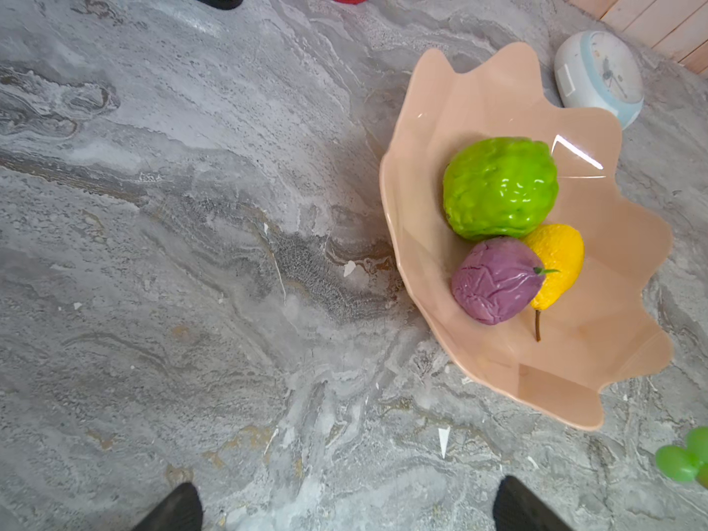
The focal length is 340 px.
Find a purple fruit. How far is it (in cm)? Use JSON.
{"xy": [497, 278], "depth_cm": 21.8}
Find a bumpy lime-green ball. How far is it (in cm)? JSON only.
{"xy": [501, 187], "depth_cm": 21.5}
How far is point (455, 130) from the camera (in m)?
0.260
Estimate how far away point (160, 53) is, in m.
0.222
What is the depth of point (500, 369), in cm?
21.9
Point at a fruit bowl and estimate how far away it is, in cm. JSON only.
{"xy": [604, 344], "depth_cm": 25.2}
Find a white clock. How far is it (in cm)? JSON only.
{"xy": [597, 70], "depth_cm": 34.6}
